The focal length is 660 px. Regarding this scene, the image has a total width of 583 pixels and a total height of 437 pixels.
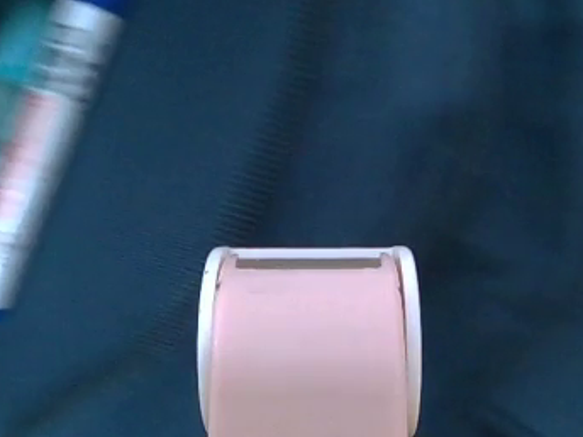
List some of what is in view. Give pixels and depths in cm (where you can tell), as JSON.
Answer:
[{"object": "pink-and-white stick", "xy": [309, 339], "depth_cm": 7.1}, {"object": "backpack", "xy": [483, 136]}]

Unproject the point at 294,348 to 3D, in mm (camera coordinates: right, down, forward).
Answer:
(0, 14, 71)

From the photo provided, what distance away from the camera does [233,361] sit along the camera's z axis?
0.232 ft

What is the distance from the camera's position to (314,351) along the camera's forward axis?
7.1 cm

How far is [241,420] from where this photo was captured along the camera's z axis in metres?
0.068

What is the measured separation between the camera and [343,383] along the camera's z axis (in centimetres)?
6.9

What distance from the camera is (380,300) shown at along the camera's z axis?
7.3cm

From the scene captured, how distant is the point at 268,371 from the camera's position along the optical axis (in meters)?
0.070

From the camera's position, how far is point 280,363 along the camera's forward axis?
70mm

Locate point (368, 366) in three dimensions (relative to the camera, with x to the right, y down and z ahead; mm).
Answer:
(8, 16, 70)

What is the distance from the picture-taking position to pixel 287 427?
68mm
